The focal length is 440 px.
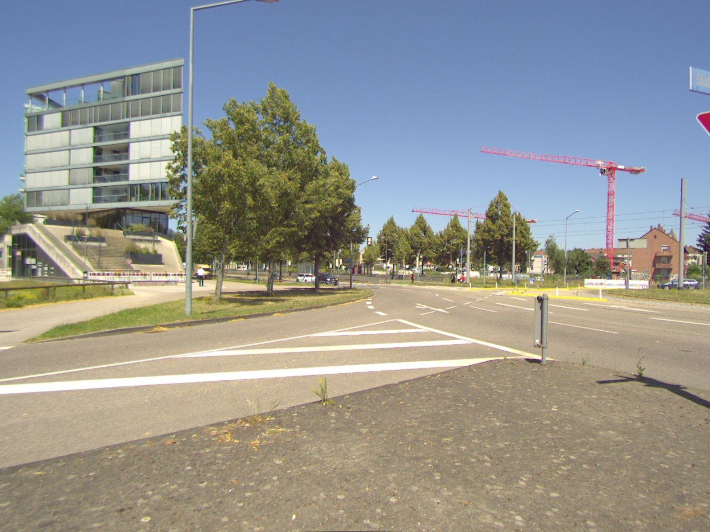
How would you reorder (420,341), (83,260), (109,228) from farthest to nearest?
(109,228) → (83,260) → (420,341)

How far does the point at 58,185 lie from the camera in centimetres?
6735

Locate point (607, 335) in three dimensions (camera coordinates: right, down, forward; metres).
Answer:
(5.71, 1.52, 9.89)

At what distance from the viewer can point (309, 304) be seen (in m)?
18.2

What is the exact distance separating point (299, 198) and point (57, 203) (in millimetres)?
57114

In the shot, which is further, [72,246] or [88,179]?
[88,179]

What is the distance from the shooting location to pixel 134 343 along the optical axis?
8.46 metres

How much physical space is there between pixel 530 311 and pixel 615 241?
3445 centimetres

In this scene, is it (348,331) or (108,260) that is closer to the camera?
(348,331)

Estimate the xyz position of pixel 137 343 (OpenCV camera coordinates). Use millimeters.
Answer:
(-4236, 1460, 8483)

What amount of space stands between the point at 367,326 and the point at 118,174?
227 feet

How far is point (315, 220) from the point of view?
92.9 feet

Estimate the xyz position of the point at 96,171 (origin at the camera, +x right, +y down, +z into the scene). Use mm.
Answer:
(-39132, -13810, 66145)

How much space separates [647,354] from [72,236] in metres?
55.5

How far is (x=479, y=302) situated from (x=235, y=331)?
39.9ft

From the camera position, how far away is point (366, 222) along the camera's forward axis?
3496 cm

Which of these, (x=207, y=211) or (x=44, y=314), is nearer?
(x=44, y=314)

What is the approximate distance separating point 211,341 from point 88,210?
7297cm

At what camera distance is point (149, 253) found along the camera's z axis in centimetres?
5063

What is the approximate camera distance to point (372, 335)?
383 inches

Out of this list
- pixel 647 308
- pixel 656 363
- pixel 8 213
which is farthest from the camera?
pixel 8 213

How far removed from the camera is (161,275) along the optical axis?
134ft

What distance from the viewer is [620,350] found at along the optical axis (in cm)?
811
